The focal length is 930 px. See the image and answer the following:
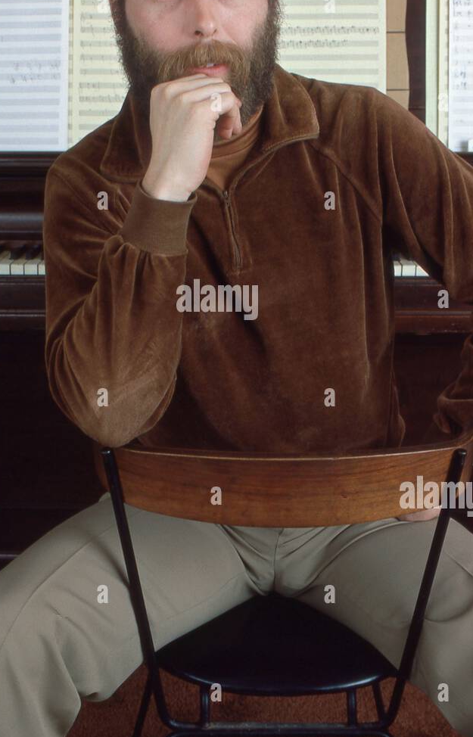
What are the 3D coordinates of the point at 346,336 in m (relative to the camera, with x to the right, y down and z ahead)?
(0.17, -0.05, 1.43)

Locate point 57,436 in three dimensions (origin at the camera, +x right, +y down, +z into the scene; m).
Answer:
(-0.45, 0.17, 2.34)

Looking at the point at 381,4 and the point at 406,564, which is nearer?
the point at 406,564

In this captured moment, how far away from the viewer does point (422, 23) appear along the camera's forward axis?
6.72 feet

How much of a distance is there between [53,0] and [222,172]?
84 centimetres

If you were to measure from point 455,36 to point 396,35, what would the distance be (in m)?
0.13

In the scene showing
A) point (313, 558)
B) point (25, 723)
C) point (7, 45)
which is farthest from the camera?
point (7, 45)

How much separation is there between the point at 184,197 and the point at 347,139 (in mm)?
380

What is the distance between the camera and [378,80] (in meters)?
2.01

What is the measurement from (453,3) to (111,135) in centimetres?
97

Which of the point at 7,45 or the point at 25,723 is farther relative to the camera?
the point at 7,45

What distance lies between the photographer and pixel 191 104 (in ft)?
3.92

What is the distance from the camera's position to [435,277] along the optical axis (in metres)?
1.50

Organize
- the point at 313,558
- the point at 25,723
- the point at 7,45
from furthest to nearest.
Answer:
the point at 7,45 > the point at 313,558 > the point at 25,723

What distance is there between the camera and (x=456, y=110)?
2.03m

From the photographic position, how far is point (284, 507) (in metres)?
0.98

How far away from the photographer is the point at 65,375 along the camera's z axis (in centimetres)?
124

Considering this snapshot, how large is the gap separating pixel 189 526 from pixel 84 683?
26cm

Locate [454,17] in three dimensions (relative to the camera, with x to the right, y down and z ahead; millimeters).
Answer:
(477, -768, 2027)

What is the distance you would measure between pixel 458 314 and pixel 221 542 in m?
0.77

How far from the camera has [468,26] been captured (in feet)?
6.63

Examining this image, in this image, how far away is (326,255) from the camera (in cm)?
144

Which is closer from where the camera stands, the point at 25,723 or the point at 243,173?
the point at 25,723
